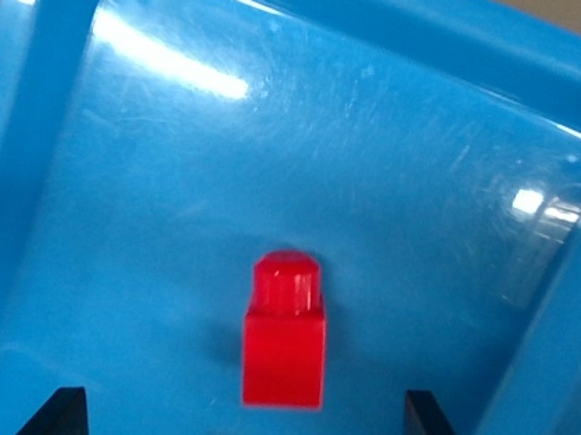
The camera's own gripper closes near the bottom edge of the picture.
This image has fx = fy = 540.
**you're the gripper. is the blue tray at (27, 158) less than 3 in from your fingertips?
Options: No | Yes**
No

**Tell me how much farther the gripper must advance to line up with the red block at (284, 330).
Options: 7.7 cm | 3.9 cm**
3.9 cm

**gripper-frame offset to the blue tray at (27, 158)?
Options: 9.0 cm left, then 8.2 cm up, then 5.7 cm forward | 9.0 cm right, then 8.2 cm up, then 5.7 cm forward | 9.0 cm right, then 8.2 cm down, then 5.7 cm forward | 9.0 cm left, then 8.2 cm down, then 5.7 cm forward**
9.0 cm left, then 8.2 cm up, then 5.7 cm forward

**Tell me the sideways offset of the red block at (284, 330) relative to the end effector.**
1.2 cm right

